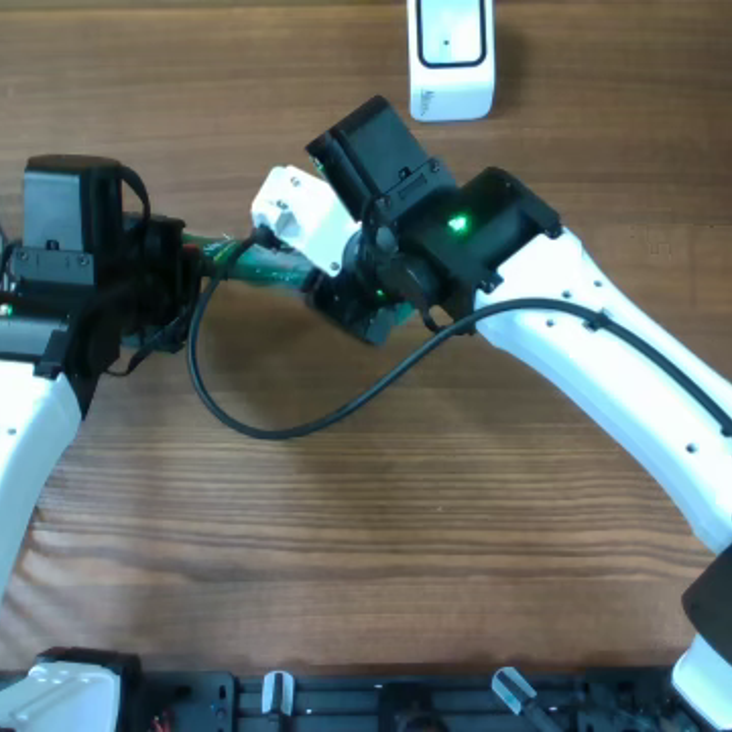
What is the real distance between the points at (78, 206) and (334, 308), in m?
0.194
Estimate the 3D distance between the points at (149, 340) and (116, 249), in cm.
12.1
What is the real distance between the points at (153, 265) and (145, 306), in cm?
3.7
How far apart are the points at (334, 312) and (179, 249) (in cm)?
12.3
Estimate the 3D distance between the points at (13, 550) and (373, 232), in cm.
30.4
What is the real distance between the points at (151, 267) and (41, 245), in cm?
11.1
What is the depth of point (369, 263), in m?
0.625
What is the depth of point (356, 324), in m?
0.673
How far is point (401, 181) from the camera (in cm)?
55.5
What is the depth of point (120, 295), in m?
0.620
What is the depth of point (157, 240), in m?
0.681
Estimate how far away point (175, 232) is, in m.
0.675
